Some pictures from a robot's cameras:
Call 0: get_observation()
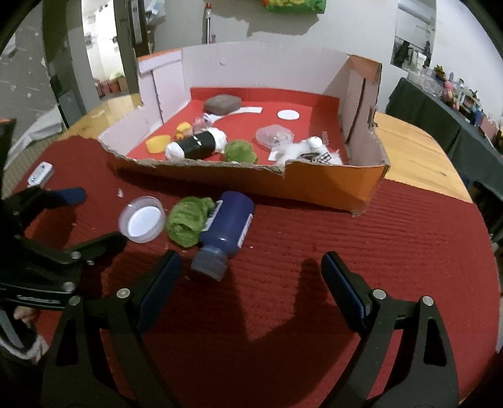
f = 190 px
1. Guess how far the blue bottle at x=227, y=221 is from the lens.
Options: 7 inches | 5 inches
5 inches
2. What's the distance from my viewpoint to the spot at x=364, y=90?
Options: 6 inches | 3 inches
6 inches
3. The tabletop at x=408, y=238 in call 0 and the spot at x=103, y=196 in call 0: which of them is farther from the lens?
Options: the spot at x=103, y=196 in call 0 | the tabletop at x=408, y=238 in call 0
the spot at x=103, y=196 in call 0
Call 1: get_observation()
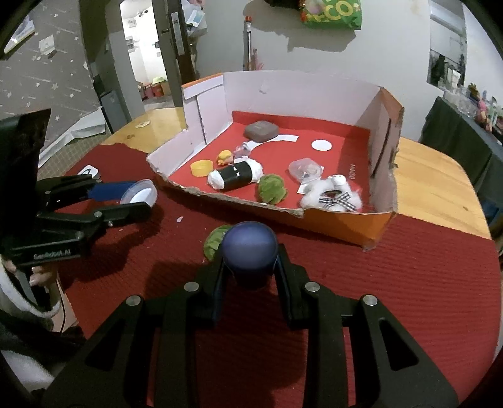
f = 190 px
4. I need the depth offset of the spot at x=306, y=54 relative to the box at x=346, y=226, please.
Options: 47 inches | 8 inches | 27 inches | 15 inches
27 inches
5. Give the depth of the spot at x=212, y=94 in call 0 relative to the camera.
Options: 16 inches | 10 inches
10 inches
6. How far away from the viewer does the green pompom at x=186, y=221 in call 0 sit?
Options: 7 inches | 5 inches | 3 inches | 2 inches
5 inches
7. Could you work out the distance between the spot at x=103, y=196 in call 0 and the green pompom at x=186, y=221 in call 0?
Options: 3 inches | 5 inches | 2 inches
5 inches
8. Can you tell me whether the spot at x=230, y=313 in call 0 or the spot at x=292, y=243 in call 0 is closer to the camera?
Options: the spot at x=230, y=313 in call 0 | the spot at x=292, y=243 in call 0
the spot at x=230, y=313 in call 0
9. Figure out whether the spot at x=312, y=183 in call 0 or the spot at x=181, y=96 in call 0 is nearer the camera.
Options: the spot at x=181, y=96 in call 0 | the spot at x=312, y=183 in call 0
the spot at x=312, y=183 in call 0
